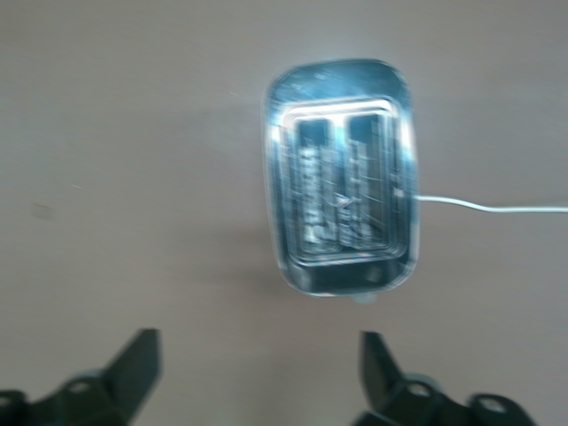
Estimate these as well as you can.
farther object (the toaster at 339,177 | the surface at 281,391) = The surface at 281,391
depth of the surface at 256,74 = 52.1 cm
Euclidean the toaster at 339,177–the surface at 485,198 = 31.6 cm
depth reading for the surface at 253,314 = 57.5 cm
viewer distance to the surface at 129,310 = 57.7 cm
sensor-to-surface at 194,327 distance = 58.0 cm
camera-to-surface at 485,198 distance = 54.2 cm
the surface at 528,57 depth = 51.1 cm
